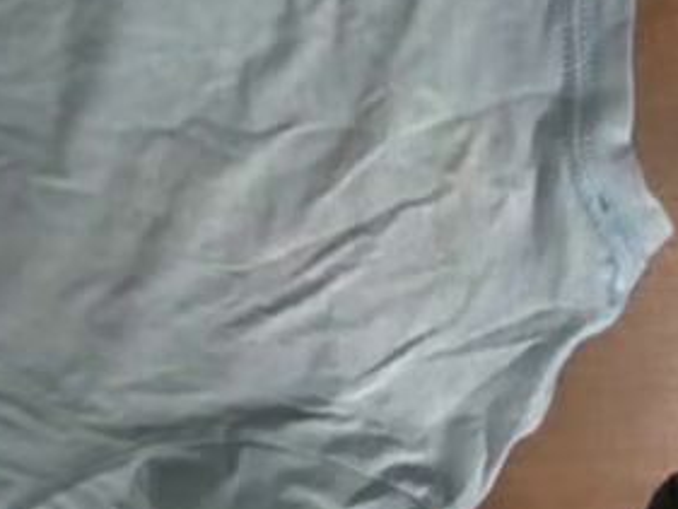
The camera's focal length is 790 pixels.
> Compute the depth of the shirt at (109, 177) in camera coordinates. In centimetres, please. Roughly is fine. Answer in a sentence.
From the viewpoint of this photo, the shirt at (109, 177) is 30 centimetres away.
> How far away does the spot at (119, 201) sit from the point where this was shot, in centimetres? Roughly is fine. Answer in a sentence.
Seen from the camera, the spot at (119, 201) lies at a depth of 30 centimetres.
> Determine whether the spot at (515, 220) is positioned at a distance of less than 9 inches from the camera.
no
